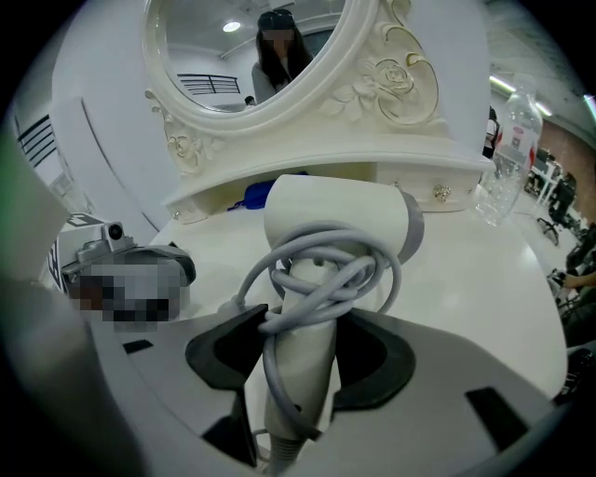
camera-to-spot at (311,108) distance	19.8 centimetres
larger camera distance the handle seen at (303,359) or the spot at (200,166)	The spot at (200,166)
the spot at (325,354) vs the spot at (426,221) farther	The spot at (426,221)
the spot at (209,200) range from camera	31.9 centimetres
the spot at (268,146) distance from viewpoint	26.7 centimetres
camera-to-spot at (286,336) distance	7.2 centimetres
